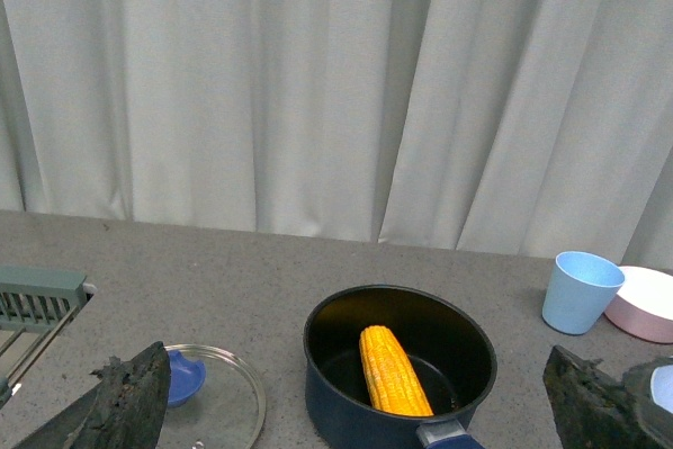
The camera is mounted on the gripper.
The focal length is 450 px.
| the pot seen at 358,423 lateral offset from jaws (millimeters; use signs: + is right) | +26 |
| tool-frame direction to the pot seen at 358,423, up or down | down |
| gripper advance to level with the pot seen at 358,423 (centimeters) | 16.7 |
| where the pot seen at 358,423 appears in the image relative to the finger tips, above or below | below |
